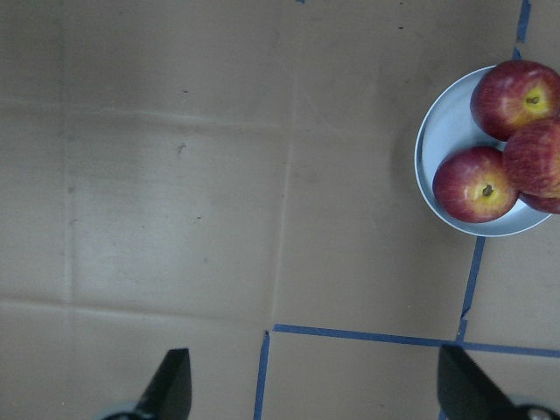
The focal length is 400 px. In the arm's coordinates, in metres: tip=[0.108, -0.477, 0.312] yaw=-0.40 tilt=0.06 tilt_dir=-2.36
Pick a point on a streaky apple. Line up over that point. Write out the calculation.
Streaky apple: pixel (473, 190)
Going straight down, the gripper lands at: (298, 221)
Error right in the image ≈ 0.170 m
Error up in the image ≈ 0.040 m
Image right, in the arm's axes = (cos(yaw), sin(yaw)) = (cos(-0.40), sin(-0.40)) = (0.921, -0.389)
Image up, in the arm's axes = (-sin(yaw), cos(yaw)) = (0.389, 0.921)
Move = error right × image right + error up × image up = 0.170 × (0.921, -0.389) + 0.040 × (0.389, 0.921) = (0.172, -0.029) m
Goal = tip + move = (0.108, -0.477) + (0.172, -0.029) = (0.280, -0.506) m
Length of the move = √(0.172² + (-0.029)²) = 0.174 m
Lined up before moving (within 0.02 m)? 0.174 ≥ 0.02, so no
